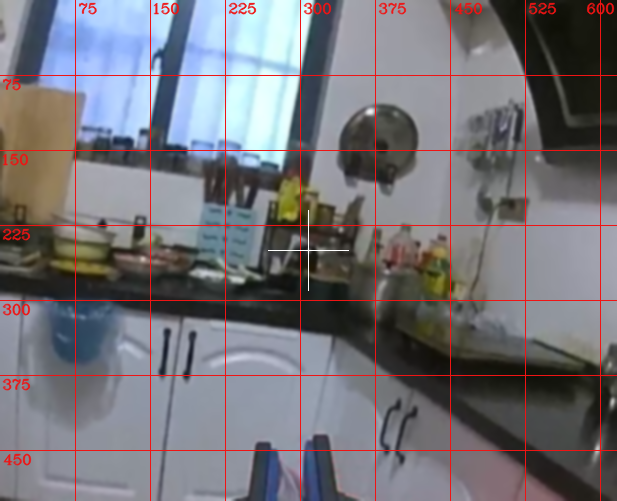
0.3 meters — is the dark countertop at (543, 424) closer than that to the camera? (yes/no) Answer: No
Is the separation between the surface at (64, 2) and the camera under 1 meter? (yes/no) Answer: No
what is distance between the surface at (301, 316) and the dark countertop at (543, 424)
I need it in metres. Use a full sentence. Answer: Measured point to point, the surface at (301, 316) and the dark countertop at (543, 424) are 0.78 meters apart.
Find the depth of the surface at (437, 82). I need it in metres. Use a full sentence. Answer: The range from the camera to the surface at (437, 82) is 2.14 meters.
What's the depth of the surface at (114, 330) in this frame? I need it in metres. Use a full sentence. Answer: From the viewpoint of this photo, the surface at (114, 330) is 1.33 meters away.
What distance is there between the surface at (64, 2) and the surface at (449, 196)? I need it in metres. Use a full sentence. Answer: The Euclidean distance from the surface at (64, 2) to the surface at (449, 196) measures 1.63 meters.
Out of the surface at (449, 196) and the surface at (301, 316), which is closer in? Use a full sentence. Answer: In the depth comparison of the surface at (449, 196) and the surface at (301, 316), the closer one is the surface at (301, 316).
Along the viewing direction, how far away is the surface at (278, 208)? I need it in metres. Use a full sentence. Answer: The depth of the surface at (278, 208) is 1.94 meters.
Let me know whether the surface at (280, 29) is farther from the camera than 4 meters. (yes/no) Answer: No
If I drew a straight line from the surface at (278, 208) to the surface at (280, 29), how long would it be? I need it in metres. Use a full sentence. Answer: The real-world distance between the surface at (278, 208) and the surface at (280, 29) is approximately 0.74 meters.
